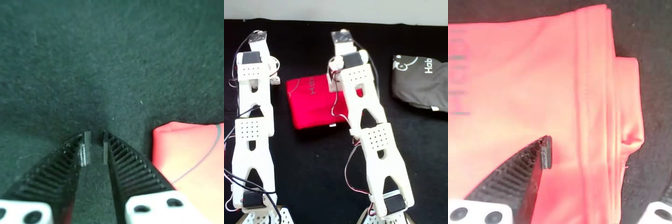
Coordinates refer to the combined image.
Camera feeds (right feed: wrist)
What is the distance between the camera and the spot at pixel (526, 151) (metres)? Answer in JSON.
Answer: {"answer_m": 0.109}
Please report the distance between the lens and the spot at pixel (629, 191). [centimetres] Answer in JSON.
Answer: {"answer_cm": 17.6}
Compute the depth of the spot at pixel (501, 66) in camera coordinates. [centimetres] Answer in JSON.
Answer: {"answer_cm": 14.0}
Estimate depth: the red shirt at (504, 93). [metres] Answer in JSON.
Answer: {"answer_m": 0.143}
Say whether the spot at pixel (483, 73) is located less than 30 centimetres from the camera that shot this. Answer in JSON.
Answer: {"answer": true}
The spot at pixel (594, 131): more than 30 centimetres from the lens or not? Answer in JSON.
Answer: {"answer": false}
